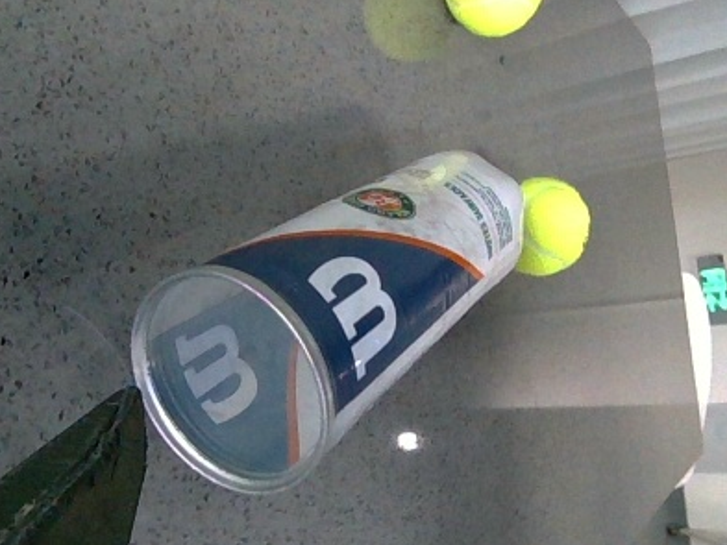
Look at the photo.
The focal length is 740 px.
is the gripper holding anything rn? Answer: No, nothing is held
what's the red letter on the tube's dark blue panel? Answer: It's a white W, not red
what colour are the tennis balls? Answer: They're bright yellow-green.
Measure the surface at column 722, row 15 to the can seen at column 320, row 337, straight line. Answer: 43.9 inches.
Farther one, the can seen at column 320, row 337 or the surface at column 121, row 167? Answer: The surface at column 121, row 167.
